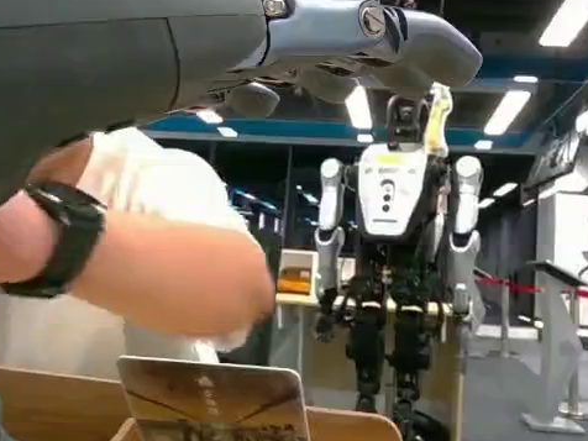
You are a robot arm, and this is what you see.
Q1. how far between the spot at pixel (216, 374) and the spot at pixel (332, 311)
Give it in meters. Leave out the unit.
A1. 2.218

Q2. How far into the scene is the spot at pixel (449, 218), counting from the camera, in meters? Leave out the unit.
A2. 2.036

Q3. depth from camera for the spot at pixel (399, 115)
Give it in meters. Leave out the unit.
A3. 2.231

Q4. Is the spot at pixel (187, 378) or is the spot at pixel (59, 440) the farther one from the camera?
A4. spot at pixel (59, 440)

